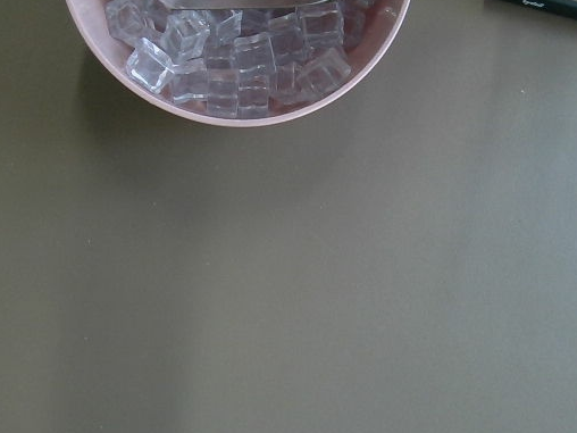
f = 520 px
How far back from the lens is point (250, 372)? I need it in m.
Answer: I'd say 0.375 meters.
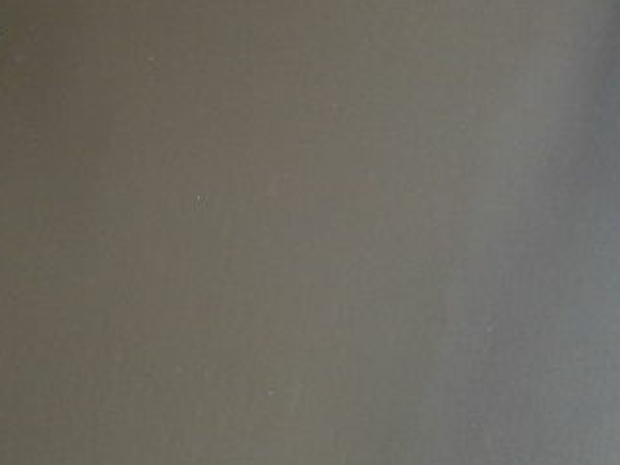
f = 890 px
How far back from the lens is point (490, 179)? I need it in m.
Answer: I'd say 0.352 meters.
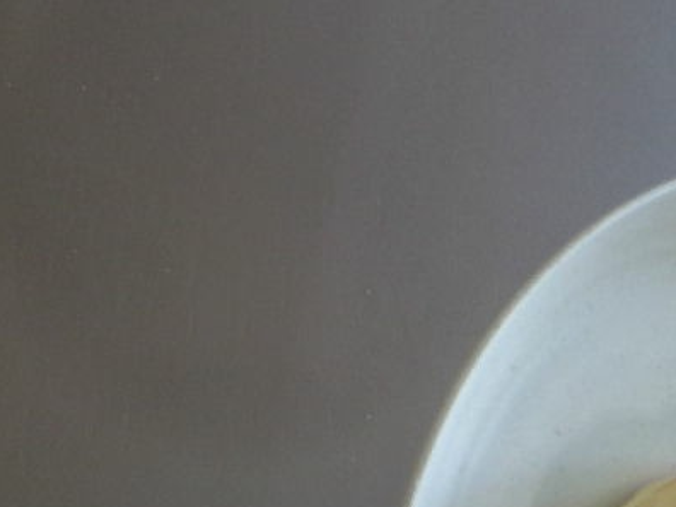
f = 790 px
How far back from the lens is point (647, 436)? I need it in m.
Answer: I'd say 0.193 meters.
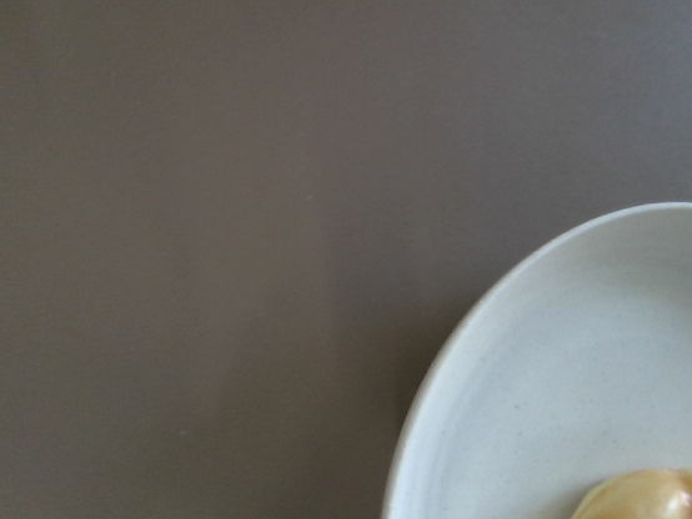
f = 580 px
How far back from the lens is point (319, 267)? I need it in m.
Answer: I'd say 0.184 meters.
